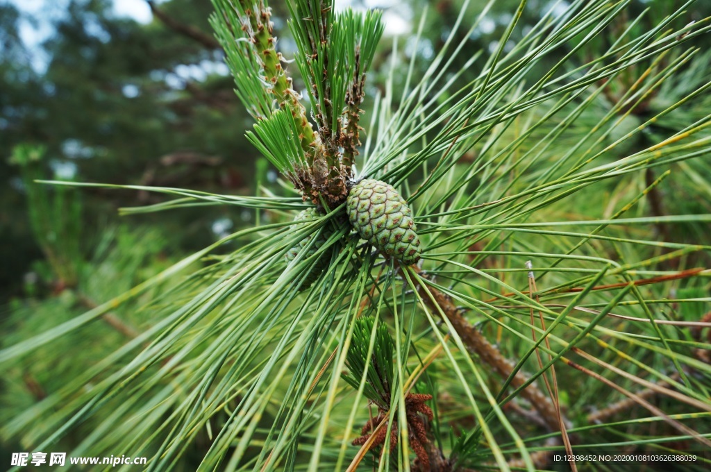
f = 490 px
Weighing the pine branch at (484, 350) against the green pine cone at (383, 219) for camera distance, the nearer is the green pine cone.
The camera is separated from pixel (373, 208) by 21.7 cm.
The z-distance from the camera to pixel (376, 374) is 21.6 cm.
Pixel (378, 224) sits 21.6 cm from the camera.
